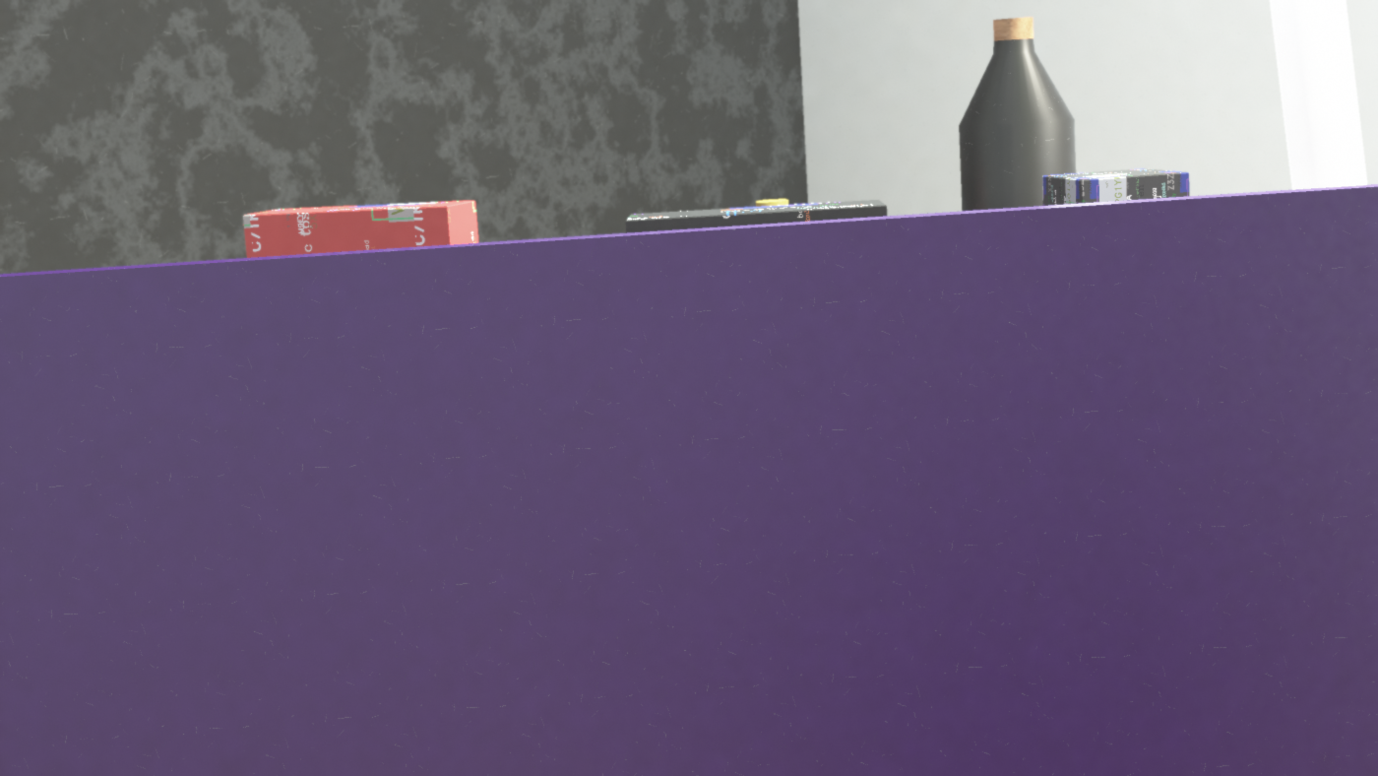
**Question:** Camera-to-point at (19, 376) range in feet? Round it.
**Answer:** 3 feet

**Question:** Between the point at (1363, 84) and the point at (938, 551), which is at greater depth?
**Answer:** the point at (1363, 84)

**Question:** How far is the point at (1281, 177) from where the picture was taken in feet? Round it.
**Answer:** 14 feet

**Question:** How far is the point at (1079, 159) from where the picture was taken in feet? Round it.
**Answer:** 16 feet

**Question:** Camera distance of the point at (983, 185) in feet? Round it.
**Answer:** 5 feet

**Question:** What's the depth of the point at (92, 579) in this frame in feet? Round it.
**Answer:** 3 feet

**Question:** What is the distance between the point at (1079, 159) and the point at (1281, 177), measured point to point in feet? Round it.
**Answer:** 2 feet

**Question:** Distance from the point at (1363, 84) to the point at (92, 579) in feet? Round it.
**Answer:** 12 feet

